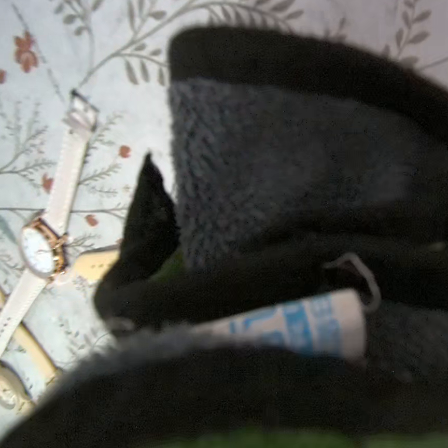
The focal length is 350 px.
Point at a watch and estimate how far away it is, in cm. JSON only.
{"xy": [45, 231], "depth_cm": 19.7}
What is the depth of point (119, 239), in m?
0.18
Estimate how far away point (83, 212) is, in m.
0.19
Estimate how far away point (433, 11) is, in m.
0.11
